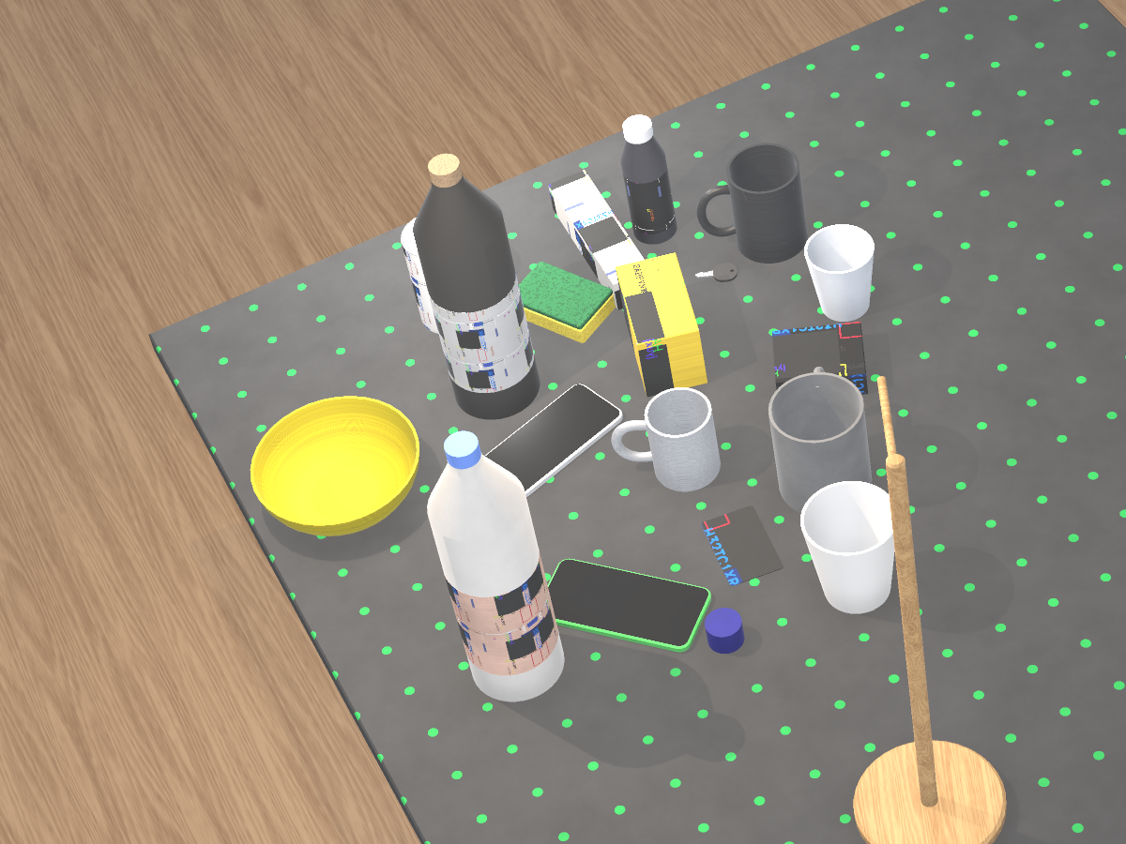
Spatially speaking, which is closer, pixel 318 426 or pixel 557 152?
pixel 318 426

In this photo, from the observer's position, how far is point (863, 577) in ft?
9.003

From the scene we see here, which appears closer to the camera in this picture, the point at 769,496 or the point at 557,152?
the point at 769,496

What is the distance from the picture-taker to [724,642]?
2.775 meters

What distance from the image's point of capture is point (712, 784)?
2.690 meters

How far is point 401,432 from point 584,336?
0.225 m

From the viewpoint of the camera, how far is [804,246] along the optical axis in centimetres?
313.0

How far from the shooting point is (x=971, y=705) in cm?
270.6

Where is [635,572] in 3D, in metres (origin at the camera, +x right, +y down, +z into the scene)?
(0.069, 0.144, 2.868)

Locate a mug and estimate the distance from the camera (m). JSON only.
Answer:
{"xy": [817, 435], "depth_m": 2.922}

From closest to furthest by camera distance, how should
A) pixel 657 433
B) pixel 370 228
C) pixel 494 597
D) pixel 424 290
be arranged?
pixel 494 597 → pixel 657 433 → pixel 424 290 → pixel 370 228

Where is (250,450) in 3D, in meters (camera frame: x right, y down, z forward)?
(-0.317, 0.029, 3.051)

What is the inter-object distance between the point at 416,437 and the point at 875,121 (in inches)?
25.85

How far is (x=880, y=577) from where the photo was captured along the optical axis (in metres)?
2.758

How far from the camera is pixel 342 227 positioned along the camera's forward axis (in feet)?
14.518

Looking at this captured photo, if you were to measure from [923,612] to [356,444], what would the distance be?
0.609 meters

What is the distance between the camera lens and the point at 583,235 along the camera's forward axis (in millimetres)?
3133

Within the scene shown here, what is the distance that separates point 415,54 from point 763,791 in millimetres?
2220

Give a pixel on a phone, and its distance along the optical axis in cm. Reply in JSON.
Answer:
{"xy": [555, 436], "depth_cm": 299.1}
